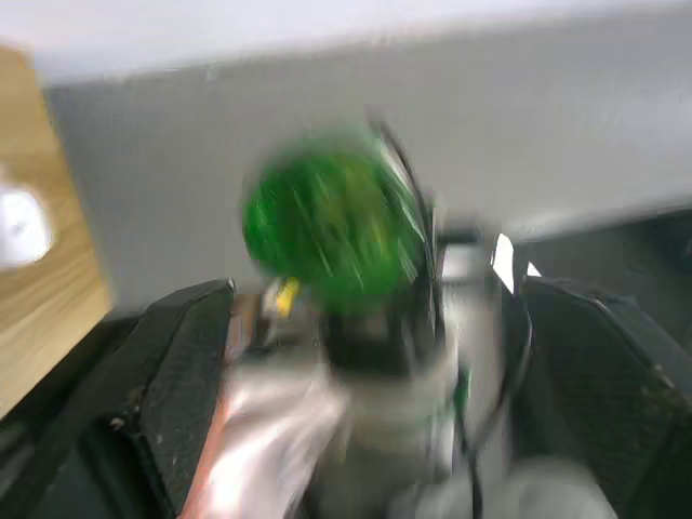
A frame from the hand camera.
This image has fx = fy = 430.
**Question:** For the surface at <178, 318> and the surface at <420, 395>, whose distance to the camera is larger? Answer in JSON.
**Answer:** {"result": "surface at <420, 395>"}

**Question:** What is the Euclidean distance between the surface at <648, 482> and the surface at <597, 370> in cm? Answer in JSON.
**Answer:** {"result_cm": 1.8}

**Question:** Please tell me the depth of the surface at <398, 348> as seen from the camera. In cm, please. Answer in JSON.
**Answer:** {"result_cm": 16.9}

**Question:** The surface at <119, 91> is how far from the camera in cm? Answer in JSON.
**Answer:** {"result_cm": 62.0}

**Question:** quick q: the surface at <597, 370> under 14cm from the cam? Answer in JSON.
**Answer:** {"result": true}

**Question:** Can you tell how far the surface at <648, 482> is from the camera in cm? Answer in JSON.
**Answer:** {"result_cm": 6.4}

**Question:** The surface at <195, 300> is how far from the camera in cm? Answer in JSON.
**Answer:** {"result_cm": 8.3}

